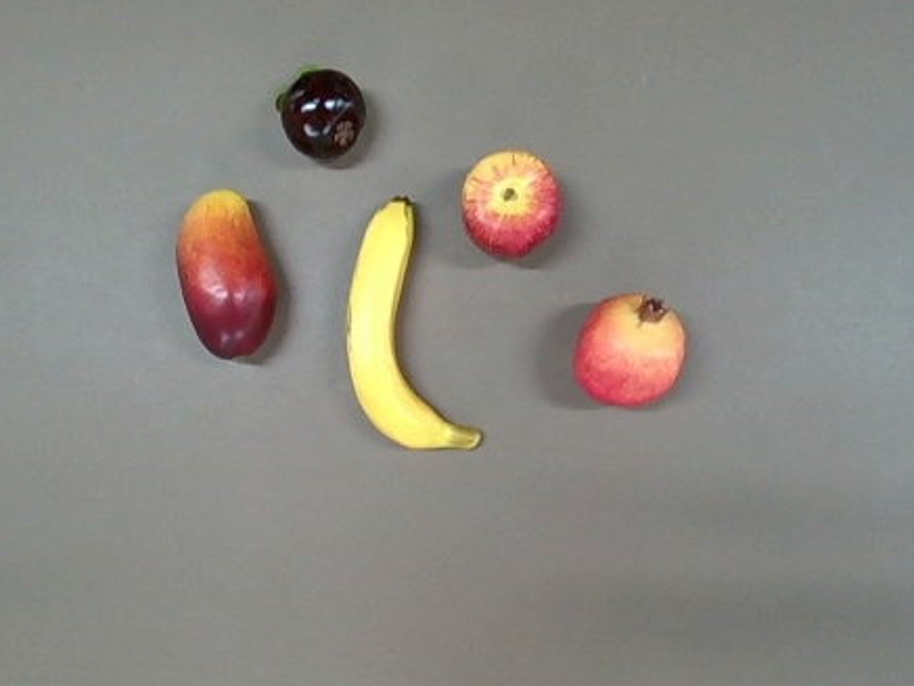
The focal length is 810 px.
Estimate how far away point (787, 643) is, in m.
0.635
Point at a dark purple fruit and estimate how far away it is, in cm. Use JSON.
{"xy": [323, 111], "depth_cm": 56.5}
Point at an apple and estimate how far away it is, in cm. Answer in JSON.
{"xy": [630, 341], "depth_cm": 54.5}
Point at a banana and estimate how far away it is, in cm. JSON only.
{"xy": [398, 413], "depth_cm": 60.0}
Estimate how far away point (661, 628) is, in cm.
64.0
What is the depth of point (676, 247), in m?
0.607
